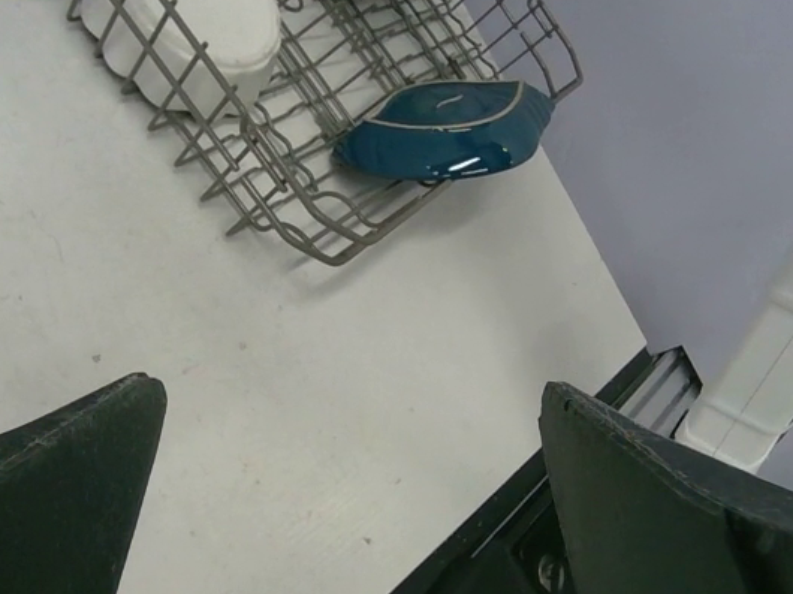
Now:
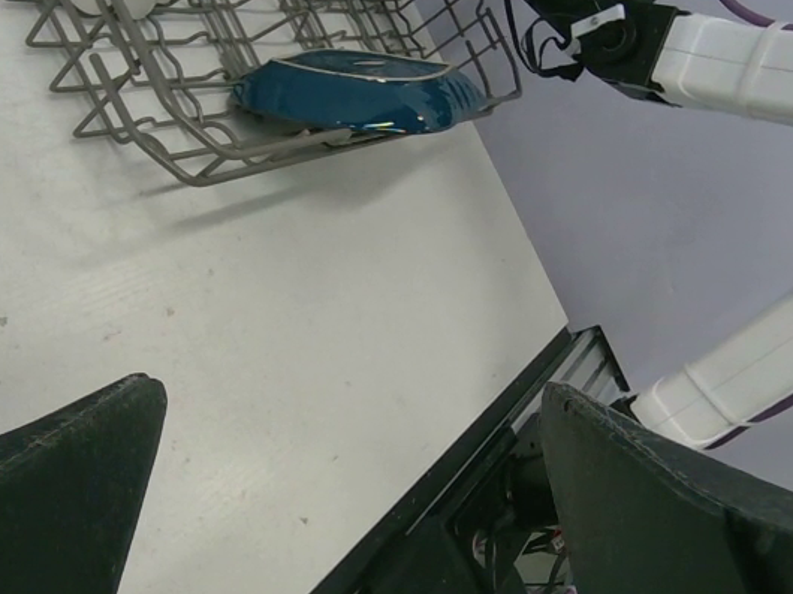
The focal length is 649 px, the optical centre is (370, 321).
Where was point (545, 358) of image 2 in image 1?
[622, 381]
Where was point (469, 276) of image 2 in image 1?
[537, 301]
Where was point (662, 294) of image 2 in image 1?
[747, 313]
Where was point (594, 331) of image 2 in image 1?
[677, 352]
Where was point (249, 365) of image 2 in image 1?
[315, 394]
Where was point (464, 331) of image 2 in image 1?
[532, 356]
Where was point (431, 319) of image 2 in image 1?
[498, 345]
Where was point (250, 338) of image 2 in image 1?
[317, 368]
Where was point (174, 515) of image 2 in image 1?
[245, 532]
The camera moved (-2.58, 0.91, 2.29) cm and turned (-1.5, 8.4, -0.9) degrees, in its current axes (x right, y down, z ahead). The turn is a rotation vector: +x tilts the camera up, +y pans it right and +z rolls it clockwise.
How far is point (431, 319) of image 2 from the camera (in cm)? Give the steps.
Same point in image 1: (498, 345)
Lens distortion: small
With the camera's turn undone = (498, 345) rotated by (1.5, -8.4, 0.9) degrees = (401, 329)
Parallax in x = 401 - 431 = -30 px
Pixels from centre = 401 - 370 = 31 px
Depth = (focal length * move right - pixels from centre * move ahead) / parallax = (649 * (-2.58) - 31 * 2.29) / (-30) = (-1674.42 - 70.99) / (-30) = -1745.41 / (-30) = 58.2 cm
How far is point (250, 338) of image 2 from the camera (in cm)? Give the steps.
Same point in image 1: (317, 368)
Lens distortion: small
With the camera's turn undone = (317, 368) rotated by (1.5, -8.4, 0.9) degrees = (219, 350)
Parallax in x = 219 - 250 = -31 px
Pixels from centre = 219 - 370 = -151 px
Depth = (focal length * move right - pixels from centre * move ahead) / parallax = (649 * (-2.58) - (-151) * 2.29) / (-31) = (-1674.42 - (-345.79)) / (-31) = -1328.63 / (-31) = 42.9 cm
